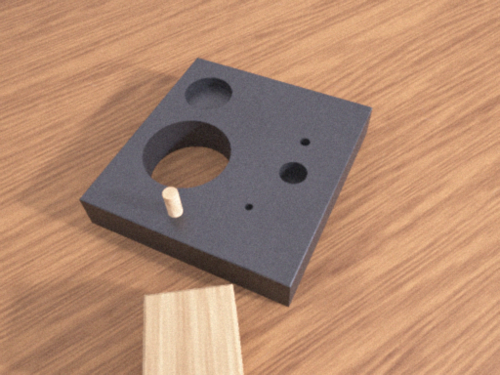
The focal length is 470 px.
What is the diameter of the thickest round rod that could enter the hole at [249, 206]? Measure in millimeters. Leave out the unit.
4
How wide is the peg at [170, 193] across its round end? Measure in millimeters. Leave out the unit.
8
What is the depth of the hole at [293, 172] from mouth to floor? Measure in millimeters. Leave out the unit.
10
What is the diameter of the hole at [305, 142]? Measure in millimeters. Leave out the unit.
6
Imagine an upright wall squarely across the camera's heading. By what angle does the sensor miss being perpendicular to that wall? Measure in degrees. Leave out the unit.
37
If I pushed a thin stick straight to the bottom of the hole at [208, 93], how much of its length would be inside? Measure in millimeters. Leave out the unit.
7
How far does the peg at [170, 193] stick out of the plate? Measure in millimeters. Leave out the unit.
16
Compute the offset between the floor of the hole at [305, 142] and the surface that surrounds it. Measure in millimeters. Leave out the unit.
5
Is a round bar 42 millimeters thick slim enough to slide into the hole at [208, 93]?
no
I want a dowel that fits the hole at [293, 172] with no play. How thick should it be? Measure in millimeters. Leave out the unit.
15
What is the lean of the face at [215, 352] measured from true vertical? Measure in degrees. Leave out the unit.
90
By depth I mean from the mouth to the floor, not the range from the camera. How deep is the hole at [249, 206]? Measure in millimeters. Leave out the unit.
4
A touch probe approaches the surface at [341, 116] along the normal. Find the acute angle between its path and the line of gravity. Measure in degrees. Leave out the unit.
0
